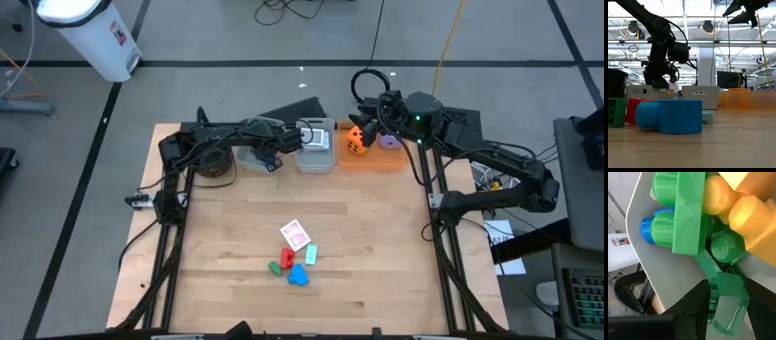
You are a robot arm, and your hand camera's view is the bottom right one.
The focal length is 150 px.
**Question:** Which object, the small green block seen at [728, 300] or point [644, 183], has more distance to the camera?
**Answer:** point [644, 183]

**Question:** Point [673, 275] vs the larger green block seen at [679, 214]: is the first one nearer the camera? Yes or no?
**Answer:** no

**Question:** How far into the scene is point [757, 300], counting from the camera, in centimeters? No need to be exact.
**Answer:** about 7cm

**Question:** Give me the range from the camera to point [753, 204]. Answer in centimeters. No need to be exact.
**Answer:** about 8cm

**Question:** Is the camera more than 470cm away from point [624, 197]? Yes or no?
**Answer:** no

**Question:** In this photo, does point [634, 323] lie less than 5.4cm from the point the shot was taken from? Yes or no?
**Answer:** yes

